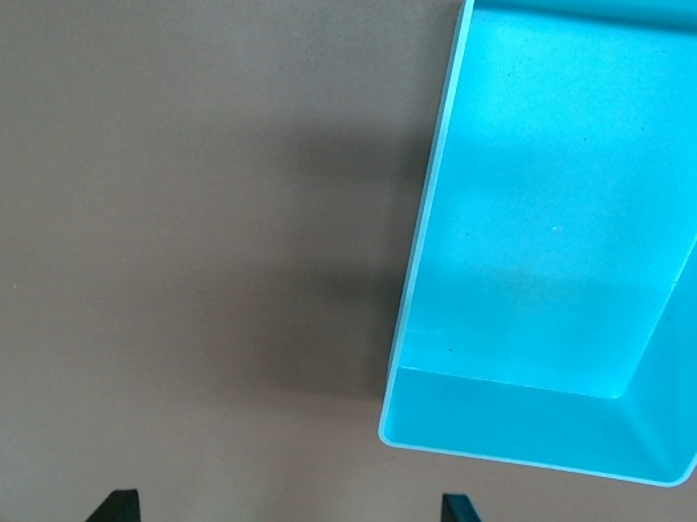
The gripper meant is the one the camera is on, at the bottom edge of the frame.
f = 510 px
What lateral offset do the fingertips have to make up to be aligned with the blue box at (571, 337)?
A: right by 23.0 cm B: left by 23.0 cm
A
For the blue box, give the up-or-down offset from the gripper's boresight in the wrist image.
Up by 1.0 cm
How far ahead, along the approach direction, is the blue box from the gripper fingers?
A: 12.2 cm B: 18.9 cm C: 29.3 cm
C
